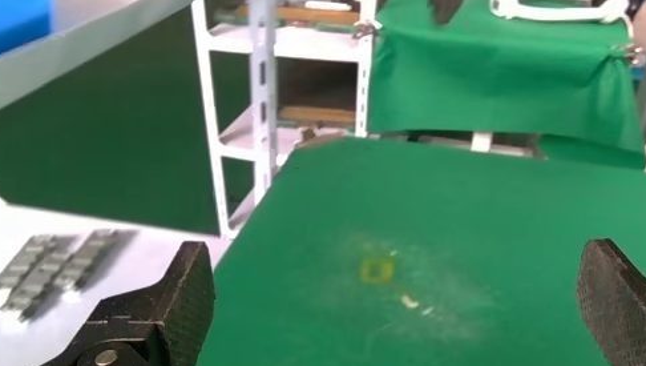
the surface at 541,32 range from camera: 1.566 meters.
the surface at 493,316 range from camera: 0.561 meters.
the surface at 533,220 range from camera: 0.696 meters.
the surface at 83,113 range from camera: 3.140 meters.
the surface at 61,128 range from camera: 3.006 meters.
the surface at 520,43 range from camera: 1.532 meters.
